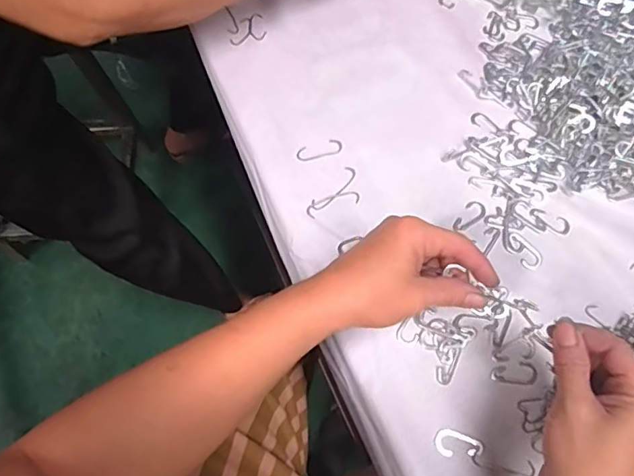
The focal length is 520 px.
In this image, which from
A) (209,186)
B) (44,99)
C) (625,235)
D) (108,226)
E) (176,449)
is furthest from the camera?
(209,186)

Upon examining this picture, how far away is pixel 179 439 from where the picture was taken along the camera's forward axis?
333 mm

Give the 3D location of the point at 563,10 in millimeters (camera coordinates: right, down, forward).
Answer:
(275, -253, 552)

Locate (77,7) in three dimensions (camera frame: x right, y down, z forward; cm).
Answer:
(-19.5, -18.9, 41.7)

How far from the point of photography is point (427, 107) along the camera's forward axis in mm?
513

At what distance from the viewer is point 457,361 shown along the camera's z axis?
0.43 metres

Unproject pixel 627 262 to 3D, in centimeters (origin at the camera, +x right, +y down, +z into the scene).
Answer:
(27.8, 2.1, 45.8)

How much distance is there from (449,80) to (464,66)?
25mm

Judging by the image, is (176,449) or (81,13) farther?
(81,13)

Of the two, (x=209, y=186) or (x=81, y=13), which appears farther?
(x=209, y=186)

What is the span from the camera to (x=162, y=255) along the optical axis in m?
0.95

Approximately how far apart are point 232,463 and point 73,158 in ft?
1.53

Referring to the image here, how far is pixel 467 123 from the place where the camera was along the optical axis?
50.6cm

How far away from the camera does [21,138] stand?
669 mm

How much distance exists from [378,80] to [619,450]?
1.241 ft

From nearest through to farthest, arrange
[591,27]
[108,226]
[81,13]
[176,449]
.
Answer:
[176,449]
[81,13]
[591,27]
[108,226]

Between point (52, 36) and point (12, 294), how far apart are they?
0.97 m

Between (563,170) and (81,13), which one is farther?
(563,170)

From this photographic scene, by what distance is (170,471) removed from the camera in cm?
33.7

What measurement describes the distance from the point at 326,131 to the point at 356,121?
0.106ft

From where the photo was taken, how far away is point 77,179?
72.5cm

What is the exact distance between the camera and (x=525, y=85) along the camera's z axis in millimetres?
518

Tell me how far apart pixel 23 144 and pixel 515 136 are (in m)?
0.60
